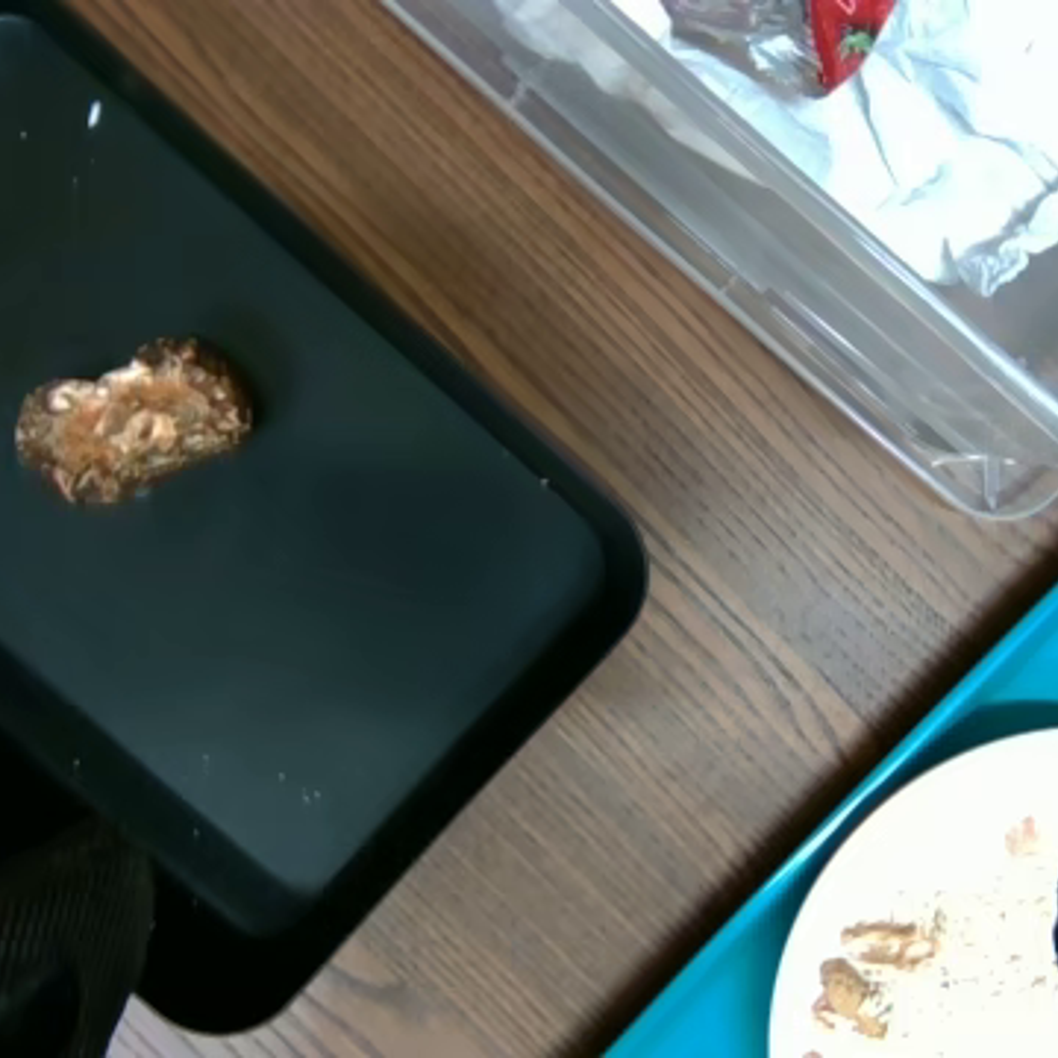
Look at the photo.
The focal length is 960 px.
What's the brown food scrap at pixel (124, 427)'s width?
The width of the brown food scrap at pixel (124, 427) is 0.032 metres.
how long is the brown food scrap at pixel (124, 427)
The longest measurement of the brown food scrap at pixel (124, 427) is around 0.064 metres.
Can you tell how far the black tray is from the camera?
The depth at the black tray is 0.296 metres.
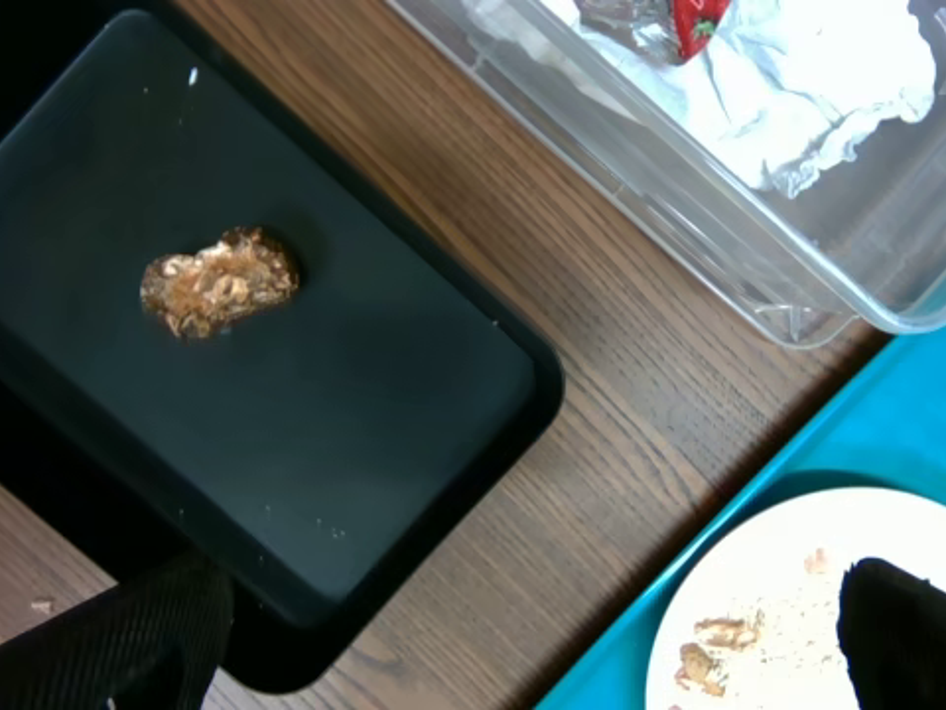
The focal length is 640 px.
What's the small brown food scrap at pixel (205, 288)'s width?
The width of the small brown food scrap at pixel (205, 288) is 0.031 metres.
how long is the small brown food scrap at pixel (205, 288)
The longest measurement of the small brown food scrap at pixel (205, 288) is around 0.063 metres.
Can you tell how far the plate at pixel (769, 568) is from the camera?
The depth at the plate at pixel (769, 568) is 0.296 metres.
